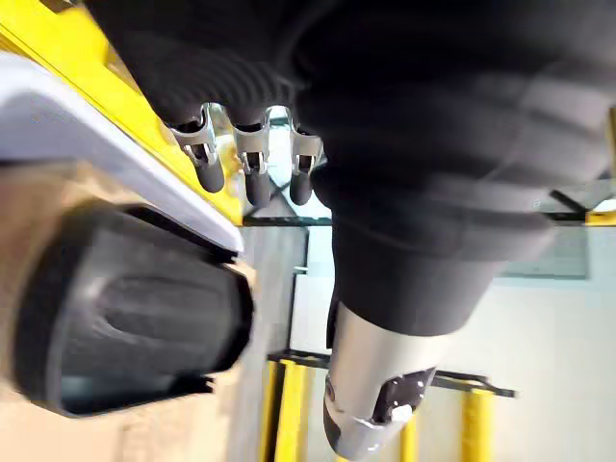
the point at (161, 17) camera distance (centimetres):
6
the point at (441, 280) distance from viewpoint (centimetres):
6
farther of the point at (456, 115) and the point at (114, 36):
point at (114, 36)
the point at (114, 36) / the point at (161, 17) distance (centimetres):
2
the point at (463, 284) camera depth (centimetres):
6
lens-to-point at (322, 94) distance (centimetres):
6
